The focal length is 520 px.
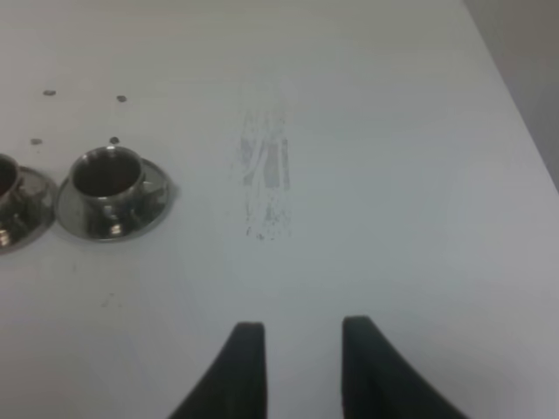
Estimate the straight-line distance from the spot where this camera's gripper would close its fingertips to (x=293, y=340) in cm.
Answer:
26.7

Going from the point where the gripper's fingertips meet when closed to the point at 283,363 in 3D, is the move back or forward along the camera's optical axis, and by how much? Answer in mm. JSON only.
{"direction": "forward", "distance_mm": 248}

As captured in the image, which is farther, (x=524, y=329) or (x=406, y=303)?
(x=406, y=303)

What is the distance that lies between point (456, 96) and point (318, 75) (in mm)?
148

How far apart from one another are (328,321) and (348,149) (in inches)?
7.26

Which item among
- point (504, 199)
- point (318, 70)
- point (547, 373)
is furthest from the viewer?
point (318, 70)

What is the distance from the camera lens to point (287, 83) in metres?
0.57

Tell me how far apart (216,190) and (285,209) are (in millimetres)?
65

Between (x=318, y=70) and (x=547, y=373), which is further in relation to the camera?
(x=318, y=70)

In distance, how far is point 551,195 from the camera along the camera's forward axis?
0.47 meters

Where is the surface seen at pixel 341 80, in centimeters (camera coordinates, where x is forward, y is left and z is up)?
(57.1, -7.0, 14.3)

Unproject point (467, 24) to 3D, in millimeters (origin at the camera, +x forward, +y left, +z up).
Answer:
(648, -232, 230)

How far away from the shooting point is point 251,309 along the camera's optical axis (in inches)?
15.52

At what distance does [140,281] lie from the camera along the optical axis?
0.41 m

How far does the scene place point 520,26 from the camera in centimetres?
57.2

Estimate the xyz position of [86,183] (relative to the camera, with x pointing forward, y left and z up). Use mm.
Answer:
(429, 154, 24)

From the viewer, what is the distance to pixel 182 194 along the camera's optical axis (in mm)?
464

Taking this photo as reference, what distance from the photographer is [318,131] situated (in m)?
0.52

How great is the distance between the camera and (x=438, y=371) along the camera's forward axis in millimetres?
368

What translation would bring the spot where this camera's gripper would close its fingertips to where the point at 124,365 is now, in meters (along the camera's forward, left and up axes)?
(0.244, 0.110, -0.074)

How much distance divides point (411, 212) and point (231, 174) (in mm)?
164

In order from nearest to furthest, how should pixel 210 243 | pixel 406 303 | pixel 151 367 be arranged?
pixel 151 367 → pixel 406 303 → pixel 210 243

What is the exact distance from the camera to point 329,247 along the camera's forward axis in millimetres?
432

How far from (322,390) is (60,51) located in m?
0.47

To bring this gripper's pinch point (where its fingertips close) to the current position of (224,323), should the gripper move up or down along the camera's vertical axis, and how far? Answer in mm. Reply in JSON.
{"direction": "down", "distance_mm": 50}

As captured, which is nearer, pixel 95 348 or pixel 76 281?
pixel 95 348

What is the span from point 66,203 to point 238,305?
0.17 metres
